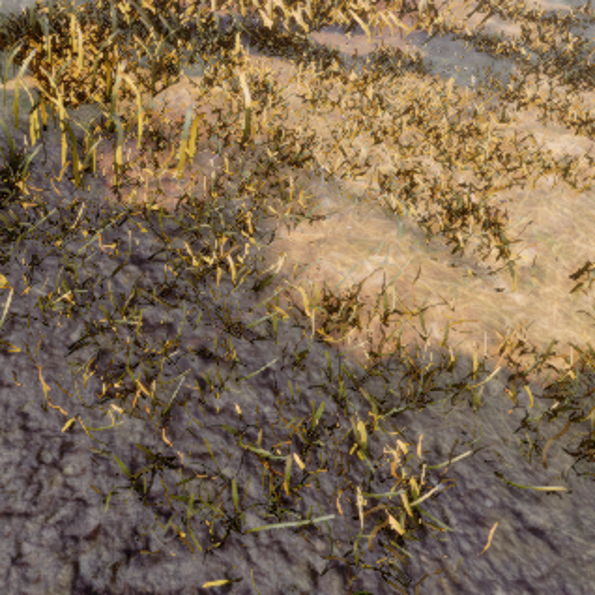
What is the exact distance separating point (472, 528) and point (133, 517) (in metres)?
2.26

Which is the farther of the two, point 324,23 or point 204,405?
point 324,23

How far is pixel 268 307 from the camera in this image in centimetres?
550

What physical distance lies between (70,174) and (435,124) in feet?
18.7

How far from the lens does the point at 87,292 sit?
5312mm

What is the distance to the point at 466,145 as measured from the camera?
333 inches

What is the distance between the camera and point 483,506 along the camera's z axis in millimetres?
4716

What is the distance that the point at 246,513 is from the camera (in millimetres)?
4249

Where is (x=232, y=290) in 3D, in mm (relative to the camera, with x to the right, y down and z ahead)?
(-630, -88, 5653)

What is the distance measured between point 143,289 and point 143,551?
7.27 feet

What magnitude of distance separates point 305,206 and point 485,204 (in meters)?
2.21

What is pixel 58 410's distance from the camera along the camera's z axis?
4.42m

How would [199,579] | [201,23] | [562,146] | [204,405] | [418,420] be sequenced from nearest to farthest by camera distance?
[199,579], [204,405], [418,420], [562,146], [201,23]

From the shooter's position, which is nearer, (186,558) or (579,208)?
(186,558)

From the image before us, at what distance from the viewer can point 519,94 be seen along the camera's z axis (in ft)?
34.5

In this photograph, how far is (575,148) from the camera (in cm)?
945

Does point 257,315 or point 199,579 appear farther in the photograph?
point 257,315

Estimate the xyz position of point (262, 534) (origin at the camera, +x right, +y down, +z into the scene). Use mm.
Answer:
(-264, 1473, 4184)

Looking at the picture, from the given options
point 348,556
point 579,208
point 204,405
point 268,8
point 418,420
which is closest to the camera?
point 348,556

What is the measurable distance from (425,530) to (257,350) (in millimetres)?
1769

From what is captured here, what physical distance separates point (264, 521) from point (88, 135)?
4344 millimetres

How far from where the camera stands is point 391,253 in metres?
6.69

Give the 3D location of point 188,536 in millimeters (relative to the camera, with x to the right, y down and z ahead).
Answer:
(-727, 1468, 4047)
